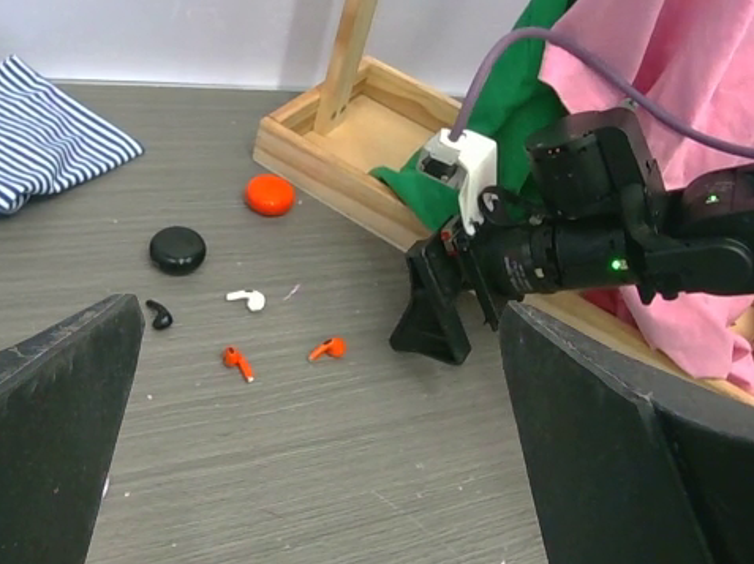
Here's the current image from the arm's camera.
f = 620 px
the black round puck near x=177, y=248 span across:
5 centimeters
